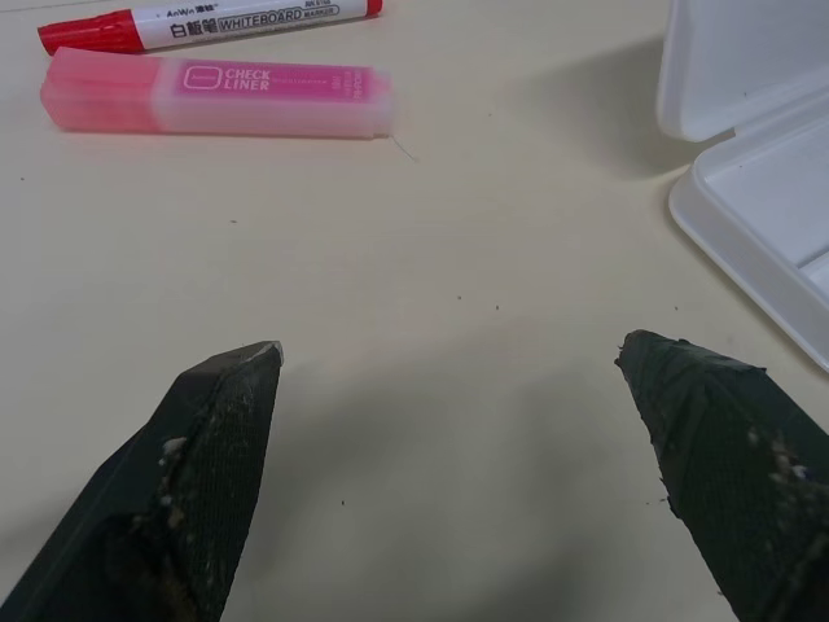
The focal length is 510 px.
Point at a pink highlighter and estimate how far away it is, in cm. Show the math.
Position in the image: (96, 91)
Edge pixels: (42, 87), (391, 110)
Apparent size = sqrt((391 - 42)^2 + (110 - 87)^2) = 350 px
True size ≈ 10.5 cm
Depth = focal length * true size / apparent size = 510 * 10.5 / 350 = 15.3 cm
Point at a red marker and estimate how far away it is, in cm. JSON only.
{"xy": [131, 31], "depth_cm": 17.4}
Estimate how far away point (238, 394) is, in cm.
8.0
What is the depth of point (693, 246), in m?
0.160
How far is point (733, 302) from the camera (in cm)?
15.1
